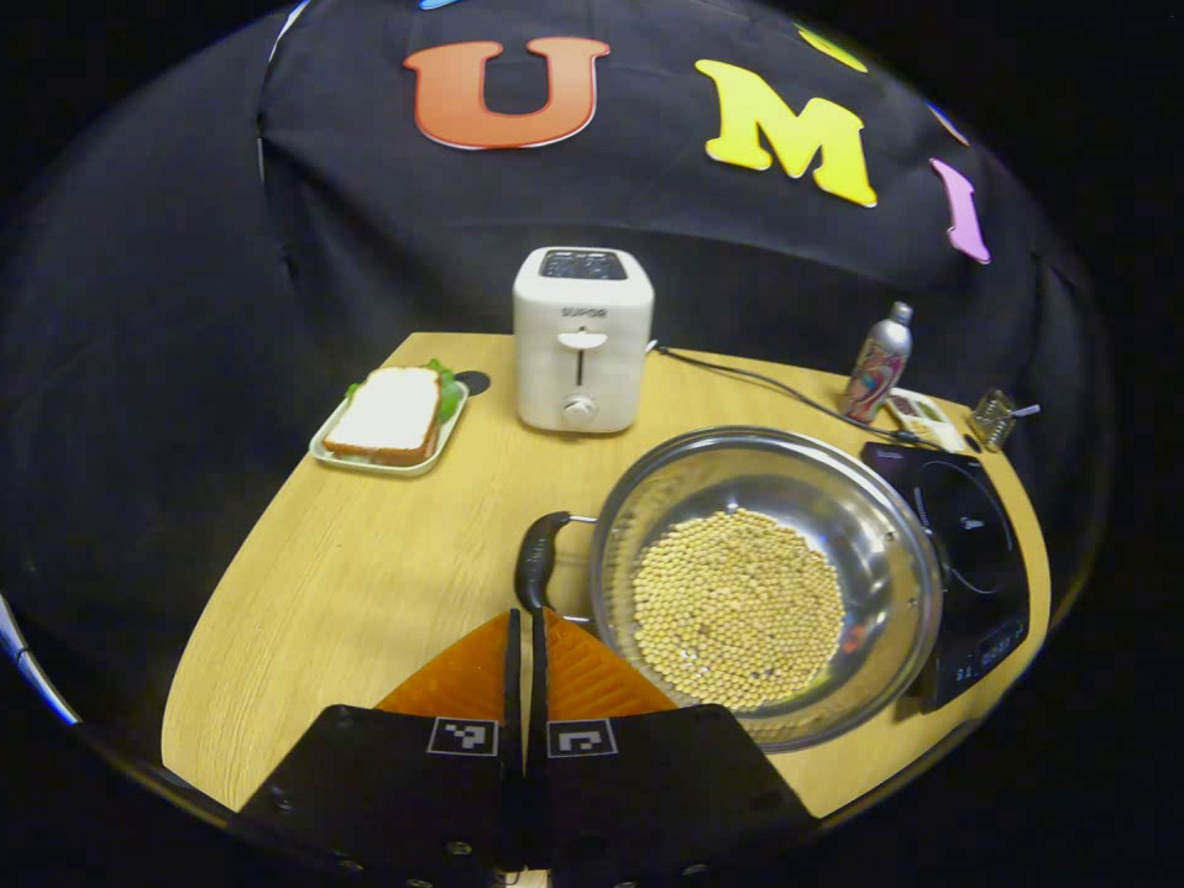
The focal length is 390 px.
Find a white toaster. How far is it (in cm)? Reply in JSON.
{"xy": [582, 287], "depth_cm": 30.7}
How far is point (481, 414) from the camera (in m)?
0.414
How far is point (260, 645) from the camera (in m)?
0.203
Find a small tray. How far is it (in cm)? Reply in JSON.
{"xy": [357, 463], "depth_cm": 33.5}
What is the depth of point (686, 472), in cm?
28.1
